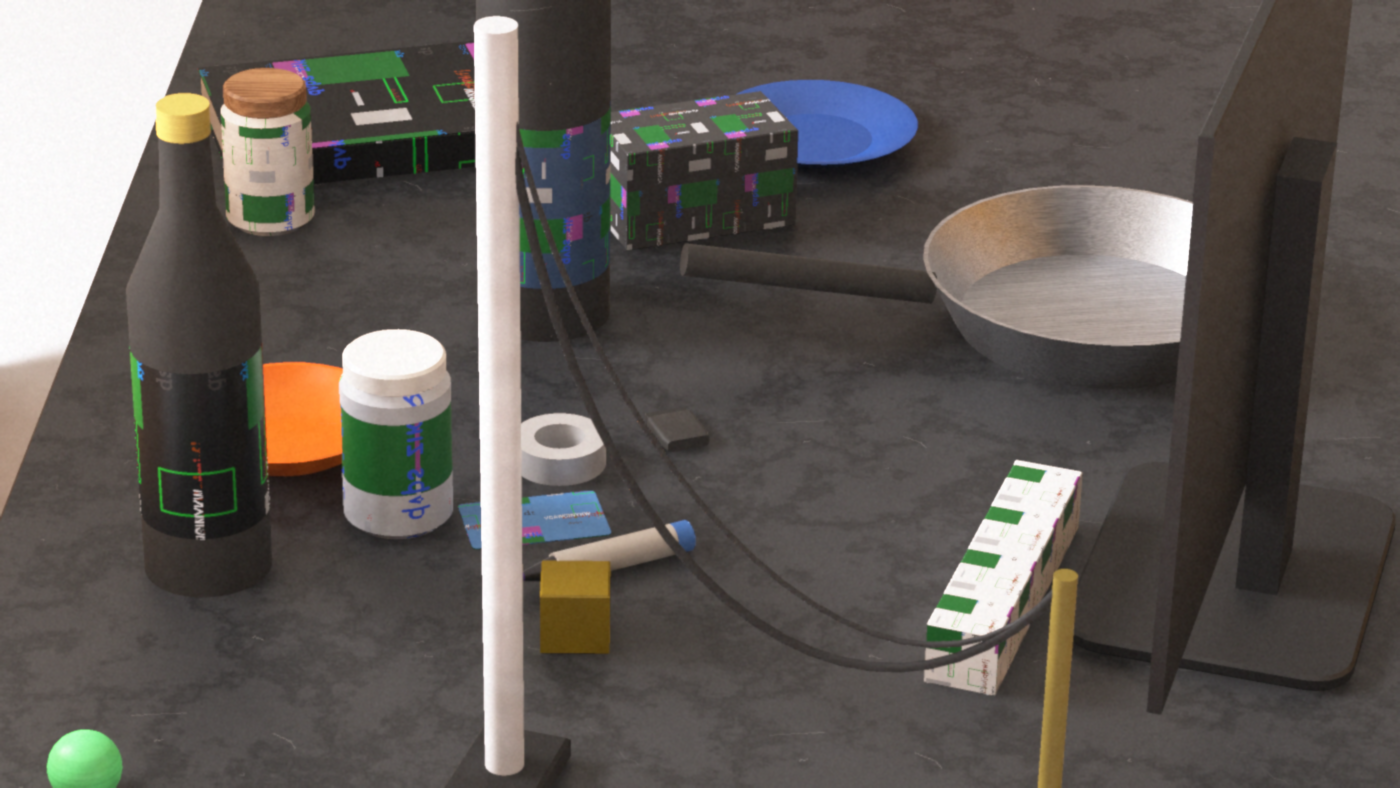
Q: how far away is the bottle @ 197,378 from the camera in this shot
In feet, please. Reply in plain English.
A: The camera sees the bottle @ 197,378 at a depth of 6.8 ft.
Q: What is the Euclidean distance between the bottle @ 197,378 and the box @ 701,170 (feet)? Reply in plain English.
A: The estimated distance from the box @ 701,170 to the bottle @ 197,378 is 1.9 ft.
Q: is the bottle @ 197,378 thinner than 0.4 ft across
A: Yes
